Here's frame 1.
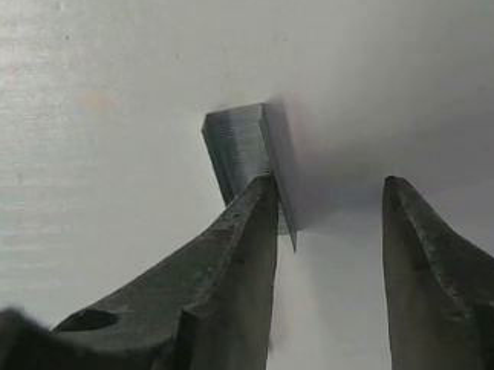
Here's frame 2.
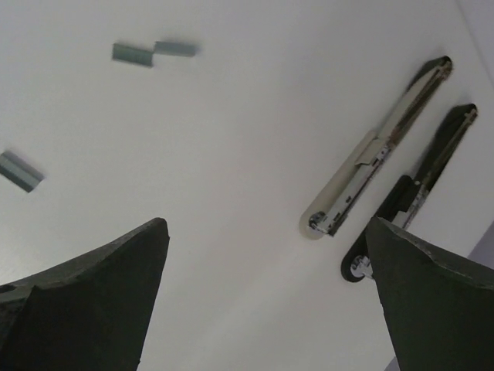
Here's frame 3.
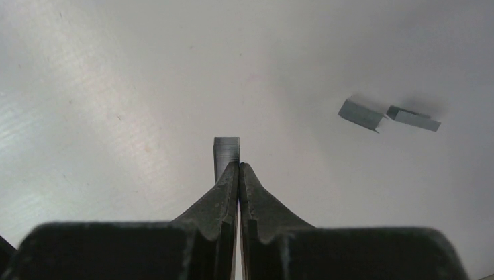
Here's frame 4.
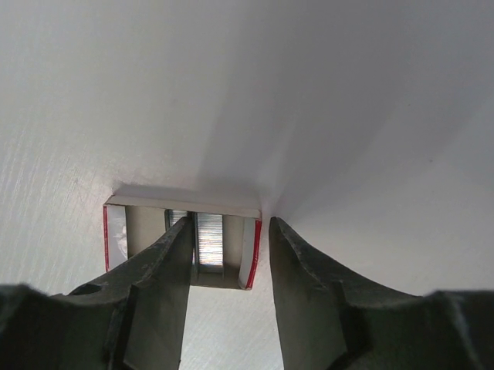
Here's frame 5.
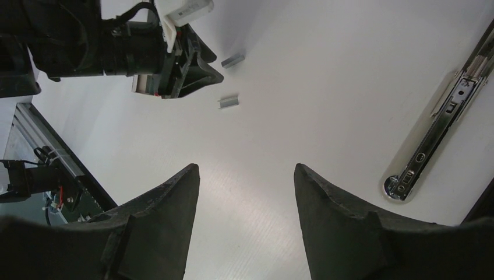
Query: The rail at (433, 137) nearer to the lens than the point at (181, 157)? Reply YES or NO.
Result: YES
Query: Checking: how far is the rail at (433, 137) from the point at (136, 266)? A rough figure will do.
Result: approximately 28 cm
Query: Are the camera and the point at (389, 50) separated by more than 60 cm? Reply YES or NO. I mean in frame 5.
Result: NO
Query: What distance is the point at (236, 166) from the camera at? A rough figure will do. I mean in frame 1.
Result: approximately 15 cm
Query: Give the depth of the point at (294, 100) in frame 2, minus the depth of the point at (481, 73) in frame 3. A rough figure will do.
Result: 15 cm
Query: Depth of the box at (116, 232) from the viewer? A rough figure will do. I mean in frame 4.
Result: approximately 15 cm
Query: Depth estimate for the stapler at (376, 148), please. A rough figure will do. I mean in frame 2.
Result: approximately 38 cm
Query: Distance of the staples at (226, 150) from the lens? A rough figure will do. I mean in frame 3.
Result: approximately 14 cm
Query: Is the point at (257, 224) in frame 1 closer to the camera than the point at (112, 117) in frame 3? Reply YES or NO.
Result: YES
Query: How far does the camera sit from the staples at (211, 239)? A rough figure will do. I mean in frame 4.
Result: approximately 15 cm
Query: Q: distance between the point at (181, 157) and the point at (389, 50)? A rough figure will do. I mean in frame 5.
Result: approximately 35 cm
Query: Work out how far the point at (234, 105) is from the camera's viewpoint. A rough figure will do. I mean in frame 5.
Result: approximately 39 cm
